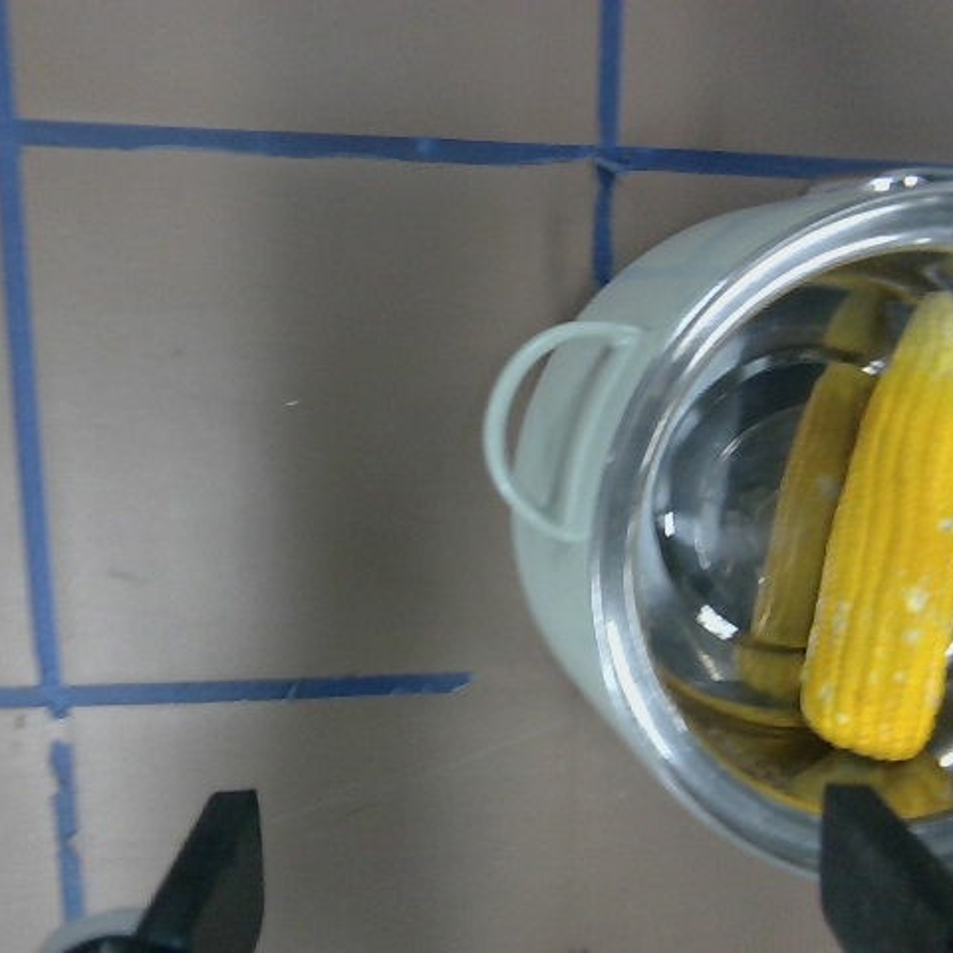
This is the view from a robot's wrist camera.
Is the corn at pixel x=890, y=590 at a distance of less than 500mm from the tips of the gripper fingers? yes
